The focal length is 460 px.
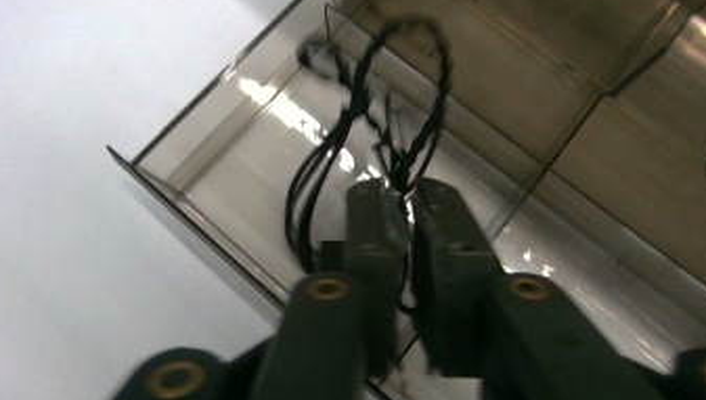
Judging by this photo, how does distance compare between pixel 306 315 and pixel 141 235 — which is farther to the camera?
pixel 141 235

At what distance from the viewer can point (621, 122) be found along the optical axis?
0.134 meters

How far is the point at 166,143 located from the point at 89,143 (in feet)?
0.077

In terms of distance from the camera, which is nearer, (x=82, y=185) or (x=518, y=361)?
(x=518, y=361)

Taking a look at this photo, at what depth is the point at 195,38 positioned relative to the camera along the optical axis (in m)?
0.144

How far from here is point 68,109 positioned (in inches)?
5.41

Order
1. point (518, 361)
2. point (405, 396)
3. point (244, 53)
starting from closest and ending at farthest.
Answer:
1. point (518, 361)
2. point (405, 396)
3. point (244, 53)

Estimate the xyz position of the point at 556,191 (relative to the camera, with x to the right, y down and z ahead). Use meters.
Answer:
(0.058, -0.002, 0.130)

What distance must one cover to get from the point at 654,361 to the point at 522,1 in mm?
99

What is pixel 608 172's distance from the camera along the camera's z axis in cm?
13.1

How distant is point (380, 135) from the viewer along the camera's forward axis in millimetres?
133

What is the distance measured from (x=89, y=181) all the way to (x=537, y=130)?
5.19 inches

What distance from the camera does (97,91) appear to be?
0.139m

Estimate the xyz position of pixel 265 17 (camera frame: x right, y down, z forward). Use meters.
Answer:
(-0.028, -0.059, 0.146)

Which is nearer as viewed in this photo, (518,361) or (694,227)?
(518,361)

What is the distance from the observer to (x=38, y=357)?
0.393 ft

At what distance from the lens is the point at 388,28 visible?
14.1cm

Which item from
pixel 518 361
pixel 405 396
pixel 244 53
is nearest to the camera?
pixel 518 361

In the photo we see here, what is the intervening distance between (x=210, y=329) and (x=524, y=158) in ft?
0.328

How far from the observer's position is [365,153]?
132 millimetres

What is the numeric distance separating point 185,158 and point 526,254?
0.330 feet

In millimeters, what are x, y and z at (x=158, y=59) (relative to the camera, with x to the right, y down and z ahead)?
(-61, -44, 142)
